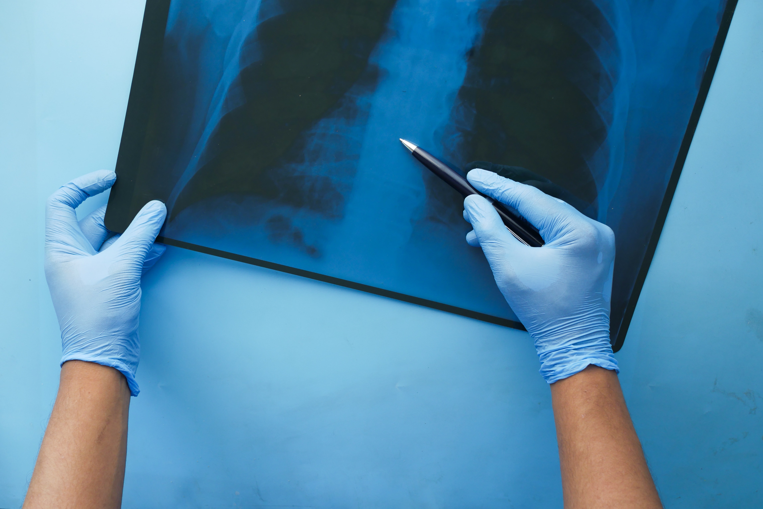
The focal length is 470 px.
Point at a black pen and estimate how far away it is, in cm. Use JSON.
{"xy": [467, 190], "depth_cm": 38.1}
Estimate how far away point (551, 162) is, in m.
0.39
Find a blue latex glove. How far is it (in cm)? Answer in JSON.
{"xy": [98, 275], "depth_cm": 38.5}
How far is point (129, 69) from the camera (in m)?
0.41
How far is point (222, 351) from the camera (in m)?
0.42
